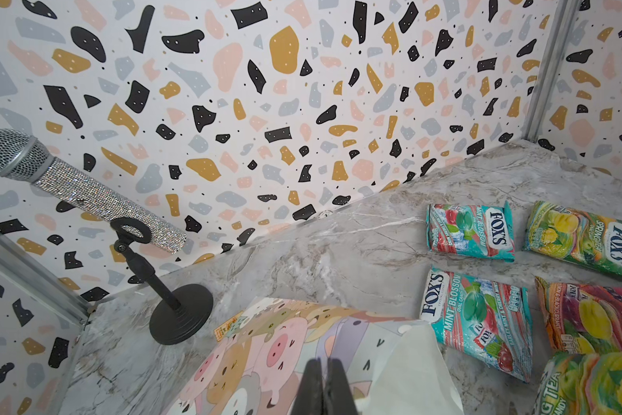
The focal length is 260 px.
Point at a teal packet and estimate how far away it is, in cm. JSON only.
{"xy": [471, 231], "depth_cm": 47.9}
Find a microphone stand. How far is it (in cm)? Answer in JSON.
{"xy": [181, 314], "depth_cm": 48.6}
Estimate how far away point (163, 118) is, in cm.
45.6
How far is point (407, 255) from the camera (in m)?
0.508
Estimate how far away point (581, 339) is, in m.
0.325
